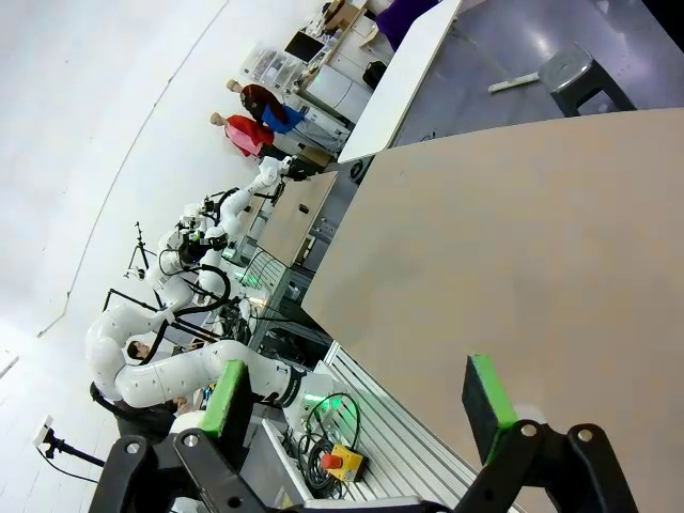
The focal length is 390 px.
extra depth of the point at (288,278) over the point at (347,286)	3 ft
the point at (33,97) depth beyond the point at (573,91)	7 ft
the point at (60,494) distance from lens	7 ft
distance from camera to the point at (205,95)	14 ft
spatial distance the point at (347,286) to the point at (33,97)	16 ft
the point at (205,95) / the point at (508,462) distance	17 ft
